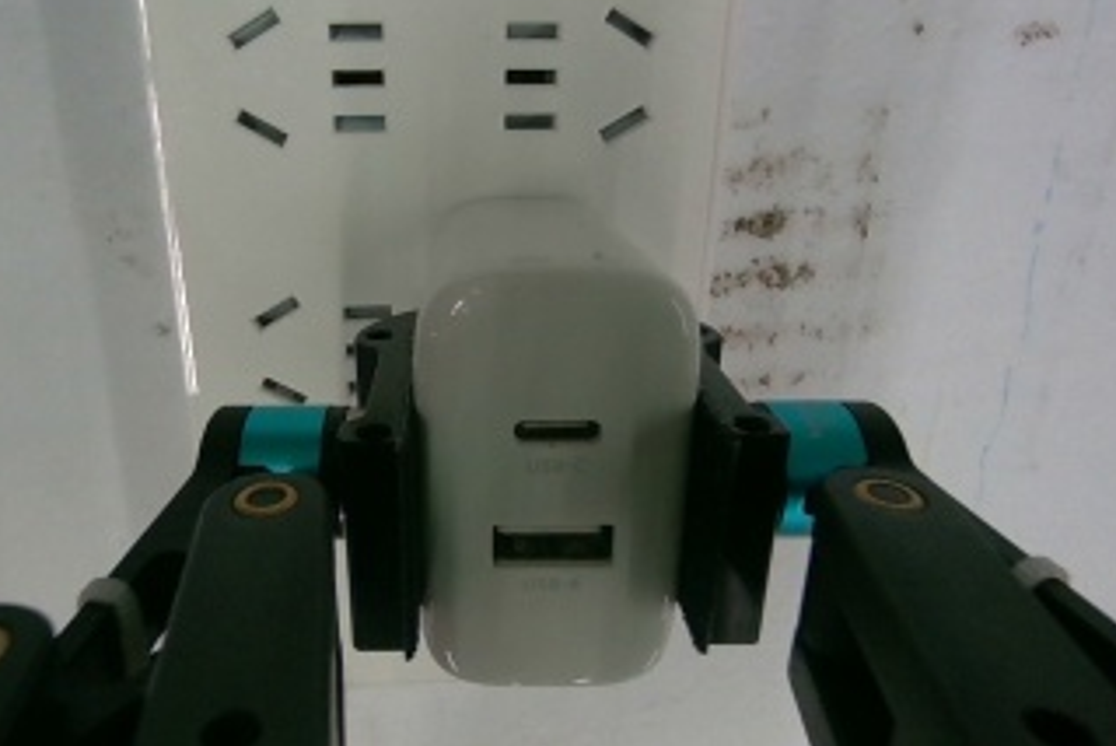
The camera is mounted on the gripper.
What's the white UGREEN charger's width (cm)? 2.9
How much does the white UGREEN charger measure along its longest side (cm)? 6.8
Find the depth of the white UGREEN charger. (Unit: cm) 8.0
